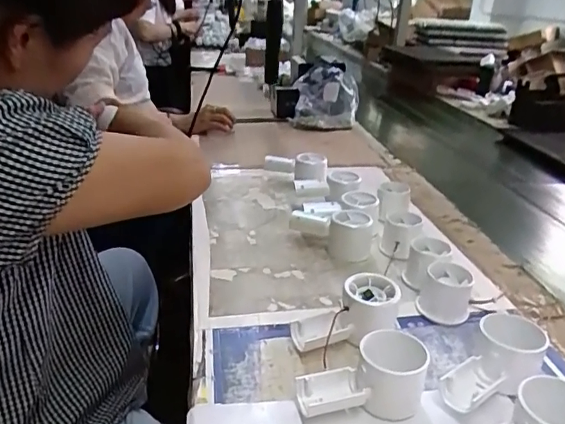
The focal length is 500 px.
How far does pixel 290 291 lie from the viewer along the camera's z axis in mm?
608

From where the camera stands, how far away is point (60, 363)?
575 millimetres

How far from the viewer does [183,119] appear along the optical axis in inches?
46.53

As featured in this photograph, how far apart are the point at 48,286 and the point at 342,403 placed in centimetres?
33.9

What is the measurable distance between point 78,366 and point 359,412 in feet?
1.149

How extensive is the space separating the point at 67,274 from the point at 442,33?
1.981m

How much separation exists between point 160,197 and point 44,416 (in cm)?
27.4

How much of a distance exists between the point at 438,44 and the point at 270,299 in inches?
73.97

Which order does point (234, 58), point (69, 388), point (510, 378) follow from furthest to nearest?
point (234, 58) → point (69, 388) → point (510, 378)

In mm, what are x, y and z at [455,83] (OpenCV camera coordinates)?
(649, -483, 1878)

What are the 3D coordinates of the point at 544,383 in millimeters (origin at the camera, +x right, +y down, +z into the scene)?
(219, 143, 418)

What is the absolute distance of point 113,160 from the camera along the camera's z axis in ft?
1.586

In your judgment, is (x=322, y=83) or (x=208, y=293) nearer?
(x=208, y=293)

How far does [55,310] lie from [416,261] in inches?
16.75

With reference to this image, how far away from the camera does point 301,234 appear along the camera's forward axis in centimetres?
72.3

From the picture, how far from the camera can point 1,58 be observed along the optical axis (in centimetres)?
45.0

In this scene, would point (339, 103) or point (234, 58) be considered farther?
point (234, 58)

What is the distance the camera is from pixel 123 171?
492mm

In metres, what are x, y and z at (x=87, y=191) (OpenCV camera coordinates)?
(-0.180, -0.019, 0.463)

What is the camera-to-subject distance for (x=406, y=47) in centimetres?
210.8

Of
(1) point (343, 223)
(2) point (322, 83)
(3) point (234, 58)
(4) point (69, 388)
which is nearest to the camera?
(4) point (69, 388)

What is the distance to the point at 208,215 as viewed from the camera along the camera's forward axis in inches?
33.56

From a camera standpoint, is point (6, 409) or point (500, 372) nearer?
point (500, 372)
